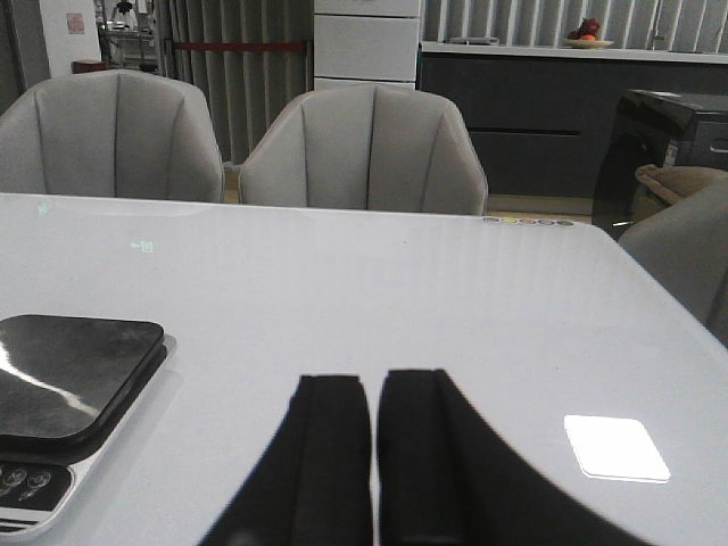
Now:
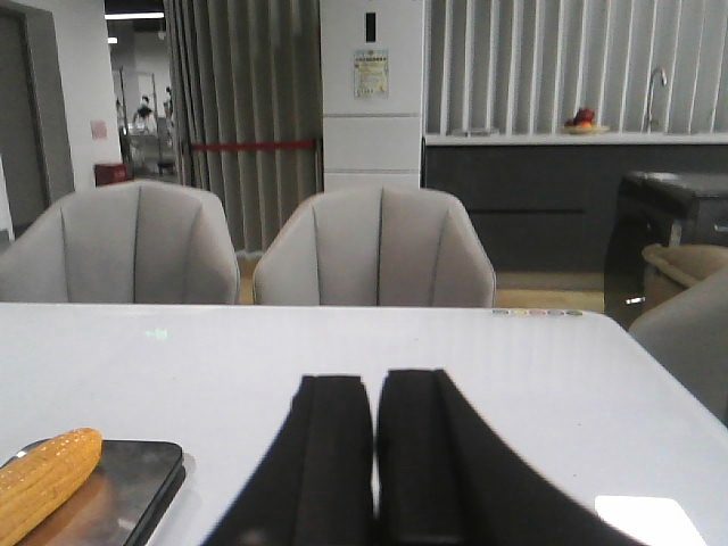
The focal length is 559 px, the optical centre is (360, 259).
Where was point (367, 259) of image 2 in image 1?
[357, 164]
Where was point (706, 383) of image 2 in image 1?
[689, 293]
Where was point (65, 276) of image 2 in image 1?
[42, 168]
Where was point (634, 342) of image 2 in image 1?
[622, 250]
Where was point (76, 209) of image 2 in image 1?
[52, 97]
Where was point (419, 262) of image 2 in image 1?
[410, 168]
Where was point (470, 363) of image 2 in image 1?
[457, 264]
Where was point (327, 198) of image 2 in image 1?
[316, 97]
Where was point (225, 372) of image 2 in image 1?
[209, 264]
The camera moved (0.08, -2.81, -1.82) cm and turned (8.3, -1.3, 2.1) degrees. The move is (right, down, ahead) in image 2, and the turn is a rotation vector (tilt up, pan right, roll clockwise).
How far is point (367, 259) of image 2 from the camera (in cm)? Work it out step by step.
Same point in image 1: (357, 164)
Lens distortion: small
With the camera's turn undone = (357, 164) rotated by (-8.3, 1.3, -2.1) degrees = (368, 246)
Disparity in y = 246 - 259 = -13 px
Pixels from centre = 246 - 259 = -13 px
Depth = (focal length * move down - pixels from centre * move ahead) / disparity = (559 * (-2.81) - (-13) * (-1.82)) / (-13) = (-1570.79 - 23.66) / (-13) = -1594.45 / (-13) = 122.7 cm
